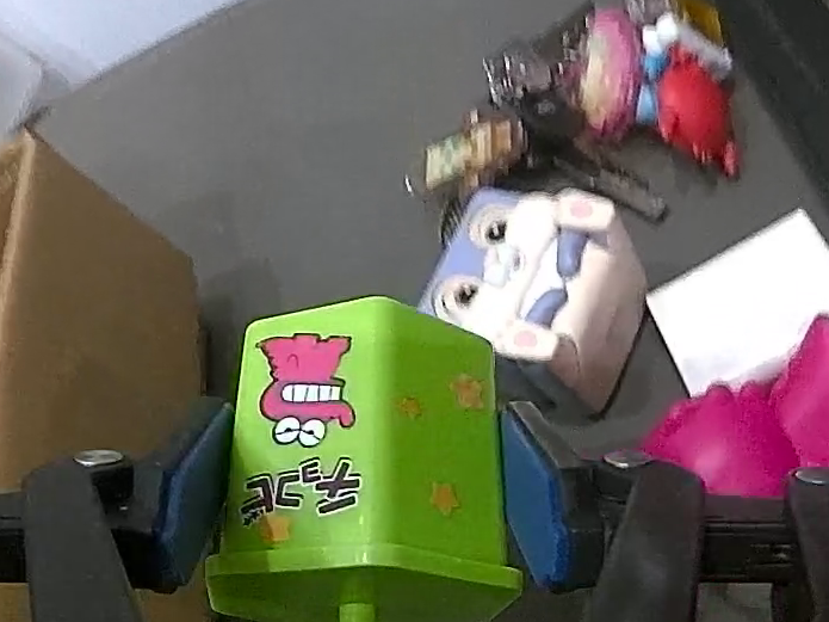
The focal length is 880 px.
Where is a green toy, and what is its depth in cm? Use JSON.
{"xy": [365, 456], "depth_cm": 11.6}
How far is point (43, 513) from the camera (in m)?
0.082
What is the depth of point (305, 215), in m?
0.313
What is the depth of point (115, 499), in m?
0.097
